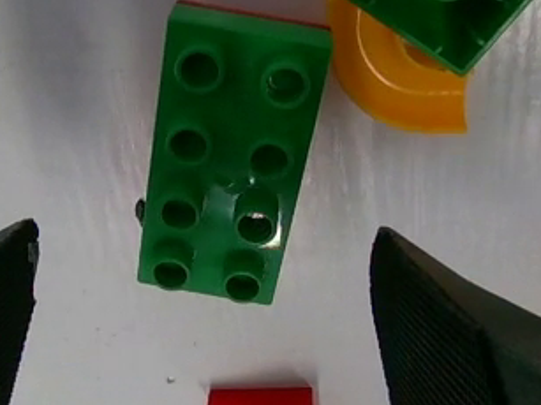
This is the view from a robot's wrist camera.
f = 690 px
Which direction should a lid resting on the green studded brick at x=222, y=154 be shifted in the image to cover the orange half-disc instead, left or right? right
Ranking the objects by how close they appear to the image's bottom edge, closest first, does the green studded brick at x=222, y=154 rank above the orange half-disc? yes
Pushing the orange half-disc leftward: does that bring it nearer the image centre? yes
